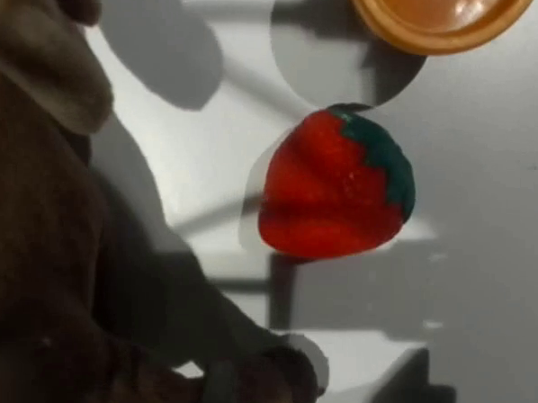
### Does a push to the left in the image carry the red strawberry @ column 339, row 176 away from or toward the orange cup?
away from

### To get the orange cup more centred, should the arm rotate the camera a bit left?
no

